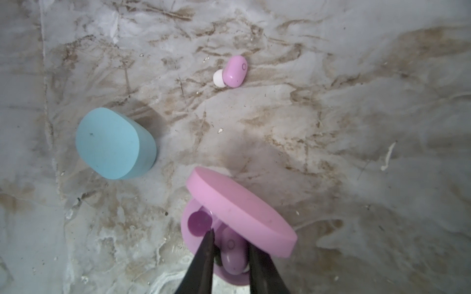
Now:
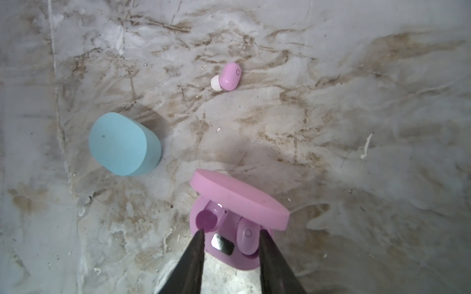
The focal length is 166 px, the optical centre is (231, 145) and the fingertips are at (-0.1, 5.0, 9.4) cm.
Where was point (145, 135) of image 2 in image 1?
[138, 134]
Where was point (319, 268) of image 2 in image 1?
[329, 291]
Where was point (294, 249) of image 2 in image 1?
[302, 269]
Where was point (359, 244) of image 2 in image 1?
[376, 268]
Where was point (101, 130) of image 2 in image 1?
[89, 127]
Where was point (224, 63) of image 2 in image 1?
[229, 56]
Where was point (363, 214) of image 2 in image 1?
[381, 233]
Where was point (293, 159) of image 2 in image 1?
[303, 168]
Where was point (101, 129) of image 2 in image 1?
[89, 126]
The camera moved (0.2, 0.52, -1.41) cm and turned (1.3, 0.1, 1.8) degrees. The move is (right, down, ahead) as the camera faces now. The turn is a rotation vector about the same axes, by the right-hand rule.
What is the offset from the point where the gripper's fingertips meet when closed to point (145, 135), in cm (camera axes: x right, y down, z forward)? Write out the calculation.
Same point in image 1: (138, 134)
Lens distortion: small
Without the rotation = (138, 134) rotated by (-1.3, -0.1, -1.8) degrees = (137, 141)
Disparity in x = 137 - 145 = -8 px, too small to triangulate
Depth: about 12.9 cm
Right of the camera = (x - centre x) * depth / focal length = (145 - 231) * 12.9 / 166 = -6.7 cm
Down from the camera = (y - centre y) * depth / focal length = (135 - 145) * 12.9 / 166 = -0.8 cm
Offset = (right, down, depth) - fingertips = (-6.7, -0.8, 12.9) - (-0.1, 5.0, 9.4) = (-6.6, -5.8, 3.5) cm
If I closed now, would that point be between the fingertips? no
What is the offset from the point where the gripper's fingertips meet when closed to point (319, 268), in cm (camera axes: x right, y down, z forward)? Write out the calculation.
Same point in image 1: (329, 291)
Lens distortion: small
Without the rotation = (329, 291) rotated by (-1.3, -0.1, -1.8) degrees = (335, 294)
Disparity in y = 294 - 268 = 26 px
Pixels from centre = 294 - 145 = 149 px
Depth = (focal length * move down - pixels from centre * move ahead) / disparity = (166 * 0.52 - 149 * (-1.41)) / 26 = (86.32 - (-210.09)) / 26 = 296.41 / 26 = 11.4 cm
Right of the camera: about 6.1 cm
Down from the camera: about 8.0 cm
Offset = (right, down, depth) - fingertips = (6.1, 8.0, 11.4) - (-0.1, 5.0, 9.4) = (6.2, 3.0, 2.0) cm
If I closed now, would that point be between the fingertips? no
